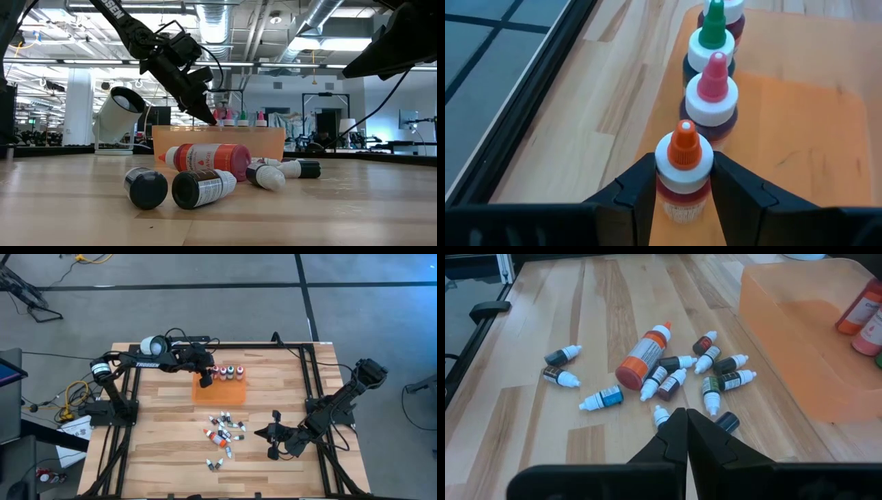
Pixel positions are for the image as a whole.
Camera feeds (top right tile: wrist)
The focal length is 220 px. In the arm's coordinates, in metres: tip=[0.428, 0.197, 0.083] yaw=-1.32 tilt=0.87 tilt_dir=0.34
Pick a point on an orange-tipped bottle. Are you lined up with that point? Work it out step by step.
Orange-tipped bottle: pixel (683, 167)
Where the gripper would land if lowered straight down: (685, 163)
Gap right in the picture ≈ -0.001 m
Gap up in the picture ≈ -0.007 m
Picture right, in the arm's axes = (cos(yaw), sin(yaw)) = (cos(-1.32), sin(-1.32)) = (0.248, -0.969)
Picture up, in the arm's axes = (-sin(yaw), cos(yaw)) = (0.969, 0.248)
Move = gap right * picture right + gap up * picture up = -0.001 * (0.248, -0.969) + (-0.007) * (0.969, 0.248) = (-0.007, -0.001) m
Goal = tip + move = (0.428, 0.197) + (-0.007, -0.001) = (0.421, 0.196) m
Distance to move = sqrt((-0.007)^2 + (-0.001)^2) = 0.007 m
Lined up (within 0.02 m)? 0.007 < 0.02, so yes
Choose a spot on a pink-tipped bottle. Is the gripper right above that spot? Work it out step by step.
Pink-tipped bottle: pixel (711, 96)
Where the gripper would land if lowered straight down: (685, 163)
Gap right in the picture ≈ 0.015 m
Gap up in the picture ≈ 0.034 m
Picture right, in the arm's axes = (cos(yaw), sin(yaw)) = (cos(-1.32), sin(-1.32)) = (0.248, -0.969)
Picture up, in the arm's axes = (-sin(yaw), cos(yaw)) = (0.969, 0.248)
Move = gap right * picture right + gap up * picture up = 0.015 * (0.248, -0.969) + 0.034 * (0.969, 0.248) = (0.037, -0.006) m
Goal = tip + move = (0.428, 0.197) + (0.037, -0.006) = (0.465, 0.191) m
Distance to move = sqrt(0.037^2 + (-0.006)^2) = 0.037 m
Lined up (within 0.02 m)? 0.037 >= 0.02, so no
